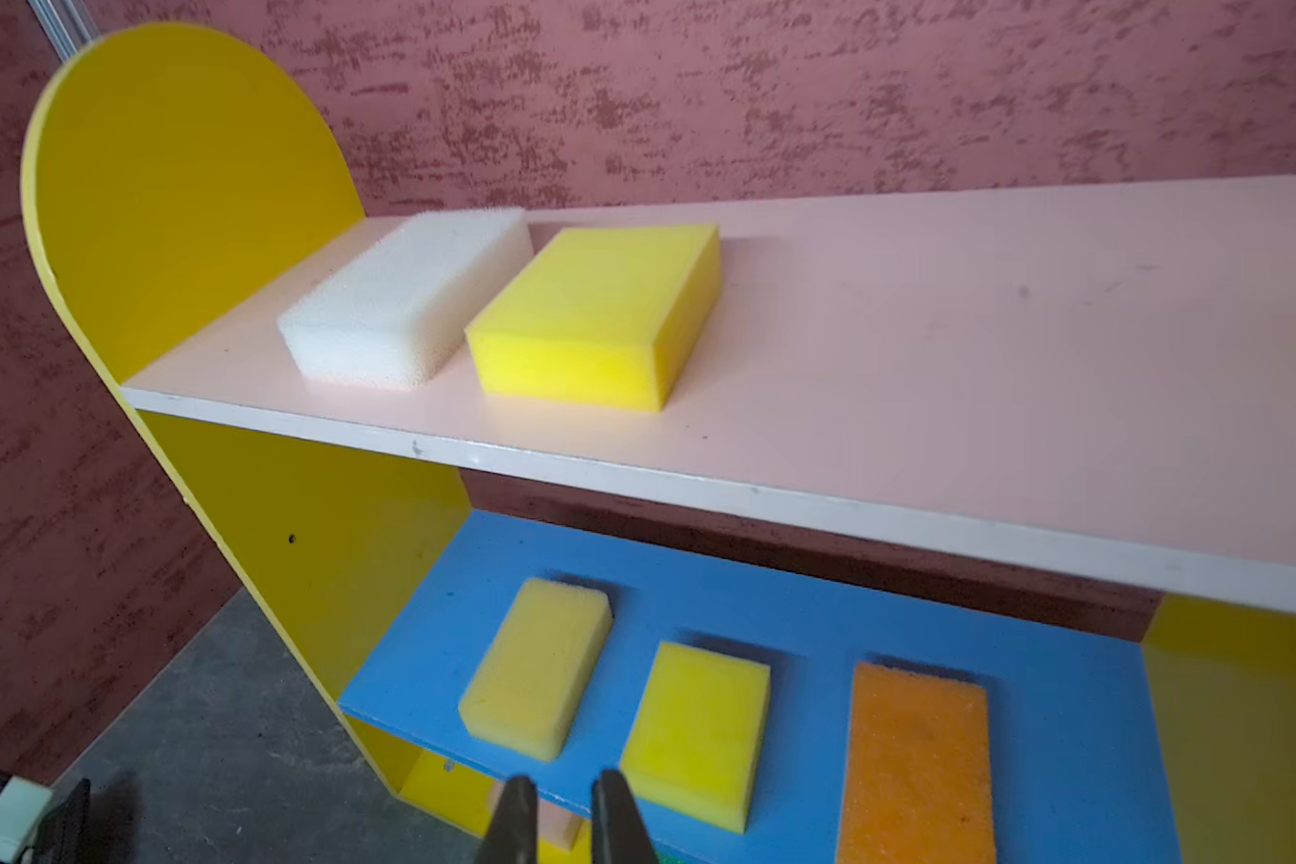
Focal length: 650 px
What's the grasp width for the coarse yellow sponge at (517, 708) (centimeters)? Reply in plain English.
7.2 cm or so.
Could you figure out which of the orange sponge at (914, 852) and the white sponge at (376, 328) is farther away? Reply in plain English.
The orange sponge is deeper.
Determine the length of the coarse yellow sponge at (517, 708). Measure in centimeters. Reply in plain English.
11.4 cm end to end.
